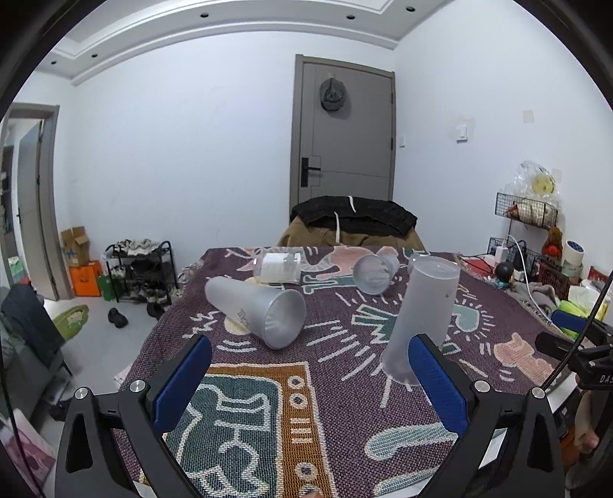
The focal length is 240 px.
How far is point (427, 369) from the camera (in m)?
0.087
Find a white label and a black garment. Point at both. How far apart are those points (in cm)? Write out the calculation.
White label: at (278, 266), depth ≈ 49.9 cm
Black garment: at (353, 222), depth ≈ 89.1 cm
Gap across the image ≈ 29.0 cm
Depth gap = 89.1 − 49.9 = 39.2 cm
Straight-line distance = √(gap across the image² + depth gap²) = √(29.0² + 39.2²) = 48.8 cm
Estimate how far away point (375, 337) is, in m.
0.354
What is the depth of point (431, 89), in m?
1.109
